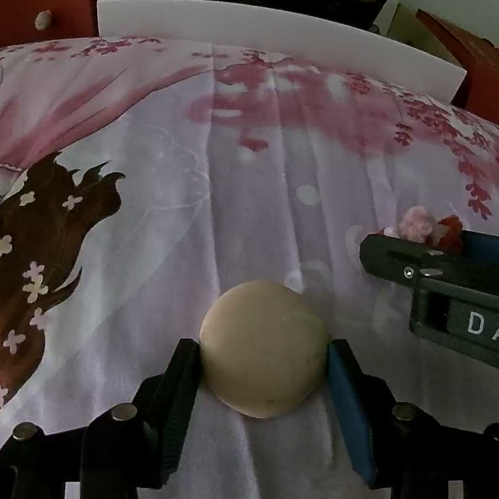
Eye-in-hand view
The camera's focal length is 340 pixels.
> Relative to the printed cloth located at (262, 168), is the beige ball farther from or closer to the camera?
closer
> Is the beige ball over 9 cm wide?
no
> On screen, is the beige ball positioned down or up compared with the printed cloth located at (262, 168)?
down
